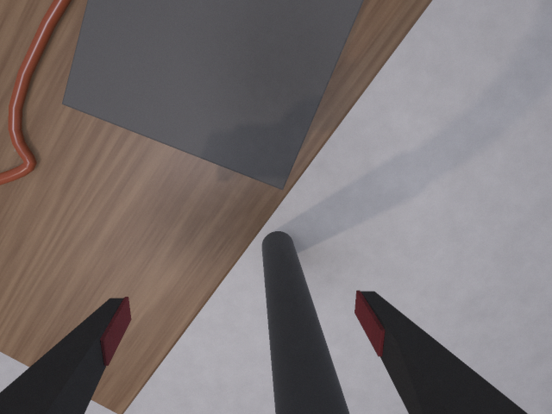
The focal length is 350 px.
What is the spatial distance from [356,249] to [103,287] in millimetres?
852

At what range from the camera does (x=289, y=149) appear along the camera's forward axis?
0.18 m

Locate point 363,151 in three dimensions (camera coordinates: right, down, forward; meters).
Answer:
(0.226, -0.145, 0.942)

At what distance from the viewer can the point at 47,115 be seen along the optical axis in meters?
0.20

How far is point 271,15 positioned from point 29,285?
22.7cm

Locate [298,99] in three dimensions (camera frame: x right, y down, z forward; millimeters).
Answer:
(11, -51, 170)

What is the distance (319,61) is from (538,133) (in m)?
1.04

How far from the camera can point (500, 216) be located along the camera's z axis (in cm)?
101.6

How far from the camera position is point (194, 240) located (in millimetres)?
230

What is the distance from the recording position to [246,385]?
1107 millimetres

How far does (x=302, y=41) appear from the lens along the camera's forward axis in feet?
0.54

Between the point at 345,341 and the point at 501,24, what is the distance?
3.048ft

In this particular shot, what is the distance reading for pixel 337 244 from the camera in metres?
1.00

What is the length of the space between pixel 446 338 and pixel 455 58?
79.3 cm

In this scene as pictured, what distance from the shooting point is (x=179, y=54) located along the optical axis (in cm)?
16.1

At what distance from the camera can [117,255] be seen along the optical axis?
22.9cm

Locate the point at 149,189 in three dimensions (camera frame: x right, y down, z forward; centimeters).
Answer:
(-8.0, -1.1, 21.9)
